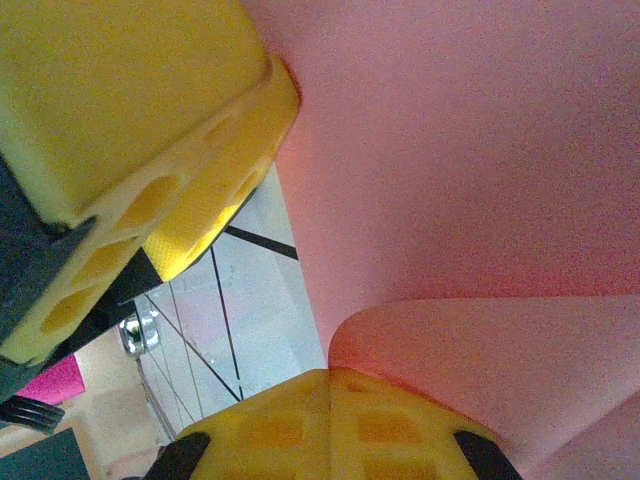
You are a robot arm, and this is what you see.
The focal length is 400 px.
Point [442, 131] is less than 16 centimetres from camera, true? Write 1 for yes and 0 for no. 1
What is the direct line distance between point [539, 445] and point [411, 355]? Just about 2.7 centimetres.
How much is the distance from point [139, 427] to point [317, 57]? ~74.9 centimetres
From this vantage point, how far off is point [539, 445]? Roughly 6.5 centimetres from the viewpoint.
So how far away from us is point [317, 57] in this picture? Somewhere near 8.7 centimetres.
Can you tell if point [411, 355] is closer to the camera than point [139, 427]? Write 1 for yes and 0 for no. 1
